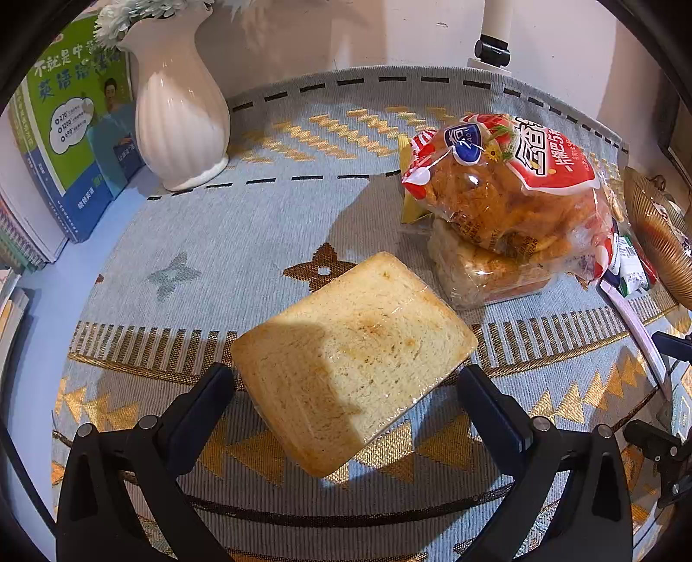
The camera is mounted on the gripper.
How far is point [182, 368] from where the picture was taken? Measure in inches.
4.4 inches or so.
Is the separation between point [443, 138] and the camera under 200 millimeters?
Yes.
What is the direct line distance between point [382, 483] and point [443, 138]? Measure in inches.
About 6.0 inches.
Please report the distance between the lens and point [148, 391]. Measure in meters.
Roughly 0.102 meters.
